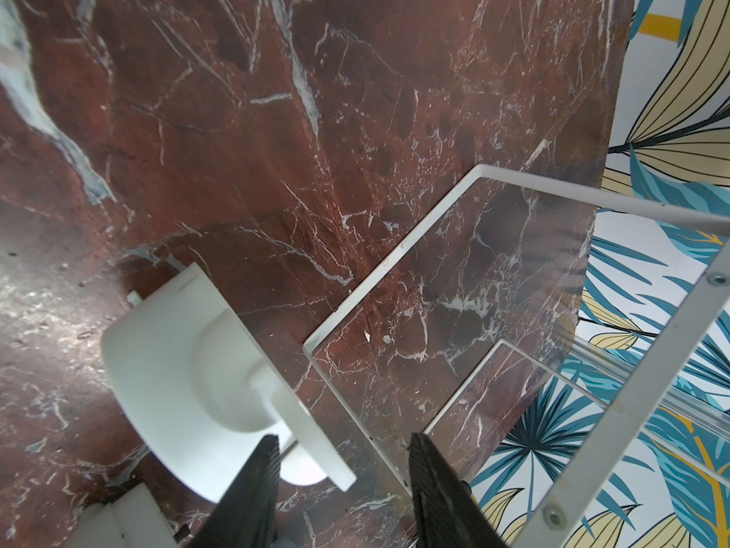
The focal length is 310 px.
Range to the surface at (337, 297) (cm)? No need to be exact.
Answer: 23
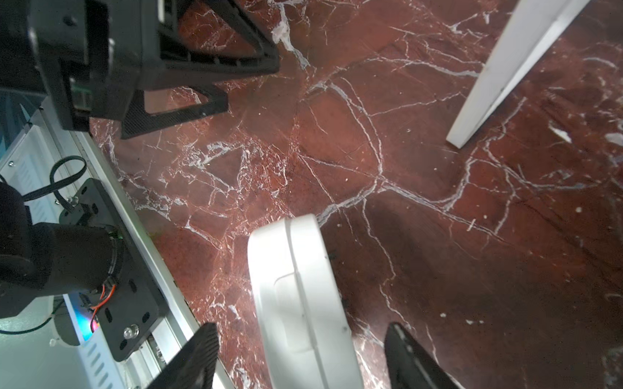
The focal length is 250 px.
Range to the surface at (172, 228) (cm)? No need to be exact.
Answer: 26
